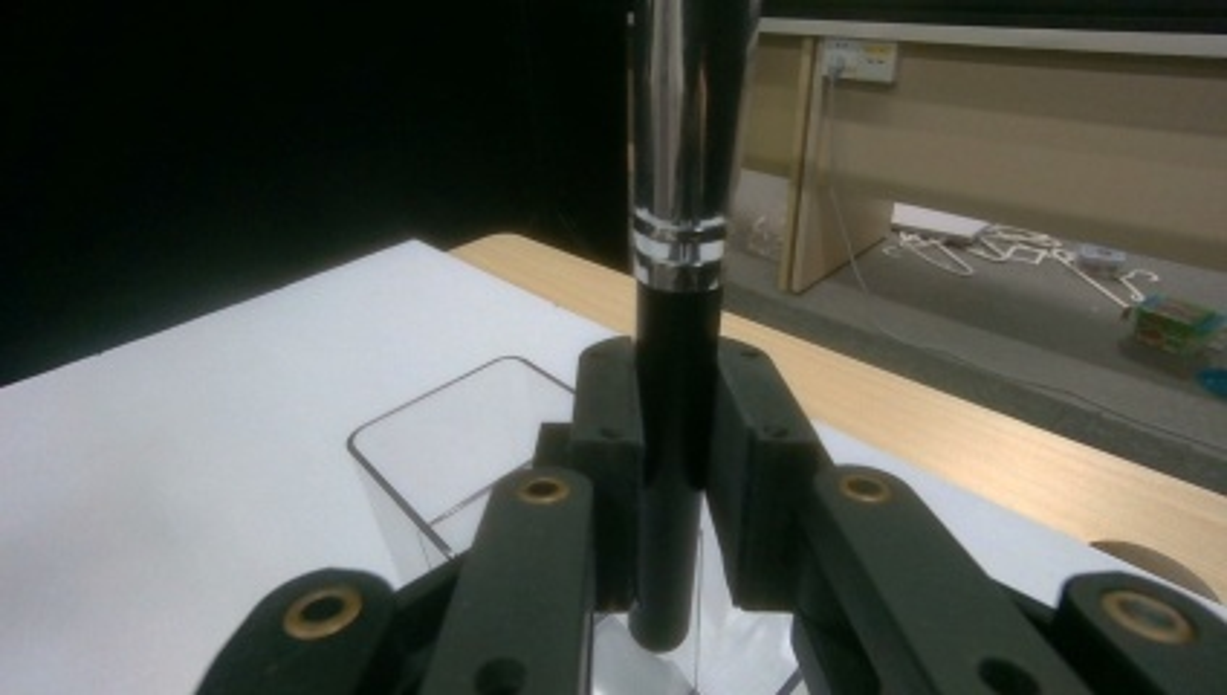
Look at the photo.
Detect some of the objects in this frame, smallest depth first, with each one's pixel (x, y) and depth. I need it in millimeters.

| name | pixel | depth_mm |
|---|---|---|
| white power outlet | [875, 62] | 1375 |
| green box | [1173, 325] | 1507 |

